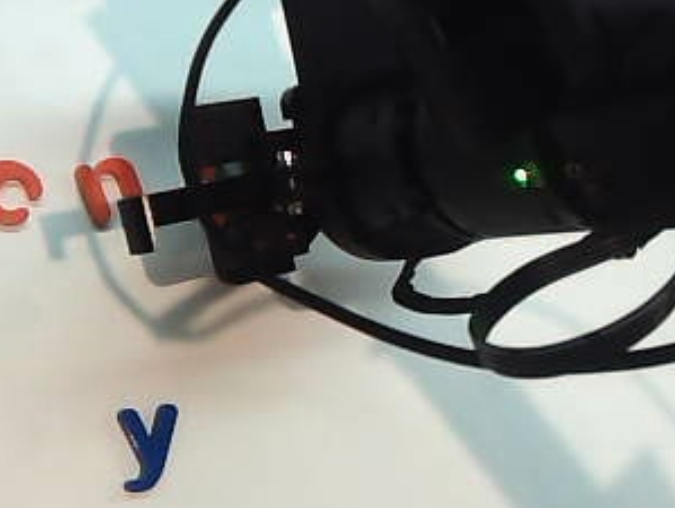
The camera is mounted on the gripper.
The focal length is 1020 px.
Question: the depth at the spot at (491, 220) (millimeters)? A rough figure will do. Tell me briefly.
Answer: Around 274 mm.

Question: the depth at the spot at (217, 104) (millimeters)? A rough figure will do. Tell me briefly.
Answer: Around 345 mm.

Question: the depth at the spot at (80, 475) (millimeters)? A rough figure will do. Tell me briefly.
Answer: Around 387 mm.

Question: the depth at the spot at (287, 344) (millimeters)? A rough figure will do. Tell me briefly.
Answer: Around 433 mm.

Question: the depth at the spot at (362, 102) (millimeters)? A rough figure will do. Tell me briefly.
Answer: Around 309 mm.

Question: the depth at the spot at (168, 150) (millimeters)? A rough figure will do. Tell me briefly.
Answer: Around 425 mm.

